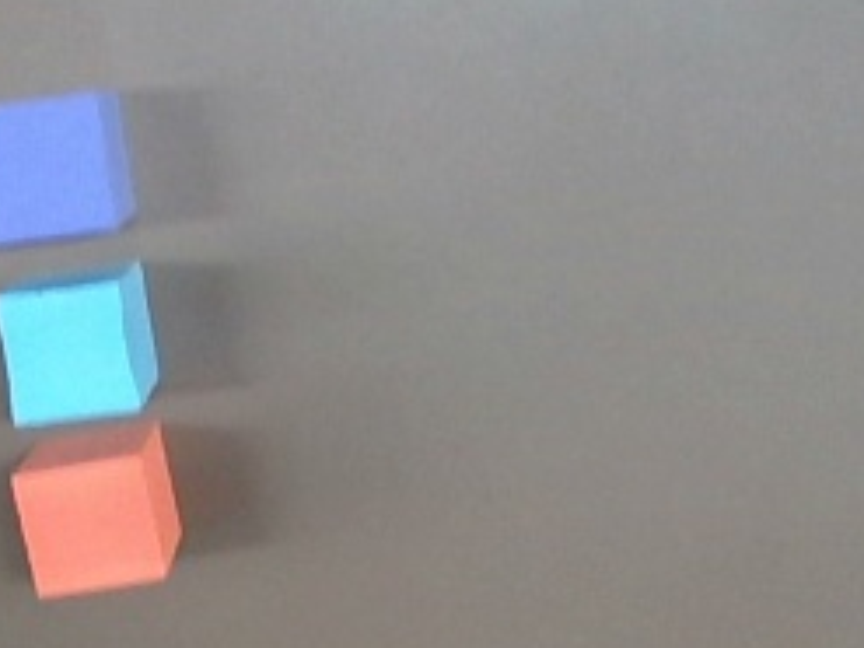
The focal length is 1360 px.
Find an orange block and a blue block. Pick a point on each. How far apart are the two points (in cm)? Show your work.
Orange block: at (99, 513), depth ≈ 63.3 cm
Blue block: at (50, 169), depth ≈ 59.3 cm
Gap across the image ≈ 15.6 cm
Depth gap = 63.3 − 59.3 = 4.0 cm
Total distance = √(gap across the image² + depth gap²) = √(15.6² + 4.0²) = 16.1 cm
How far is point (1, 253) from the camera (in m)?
0.664
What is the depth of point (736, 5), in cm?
63.3
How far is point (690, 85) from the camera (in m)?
0.642
